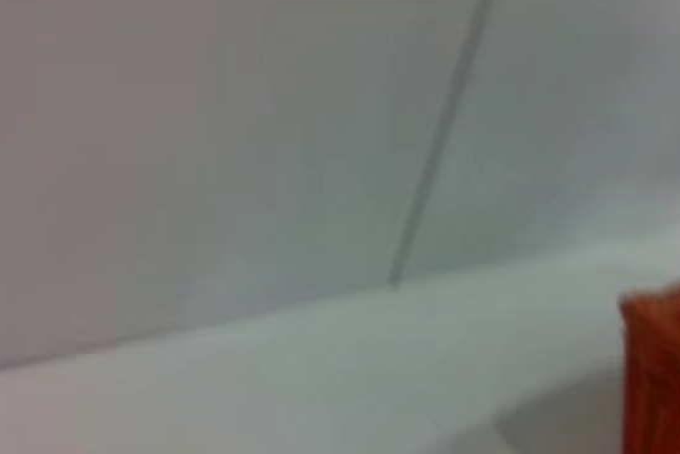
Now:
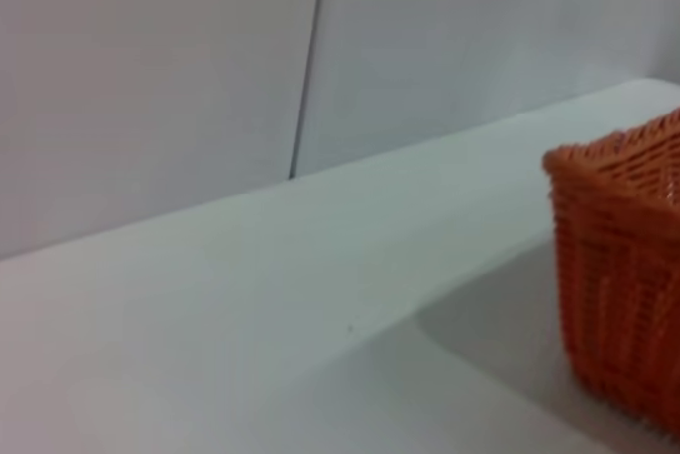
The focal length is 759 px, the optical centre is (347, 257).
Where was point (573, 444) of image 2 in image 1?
out of view
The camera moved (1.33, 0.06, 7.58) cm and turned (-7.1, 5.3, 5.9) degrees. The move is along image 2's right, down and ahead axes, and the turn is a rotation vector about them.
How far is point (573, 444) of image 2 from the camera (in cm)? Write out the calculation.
Same point in image 1: out of view, so can't triangulate
Depth by eye ≈ 39.3 cm
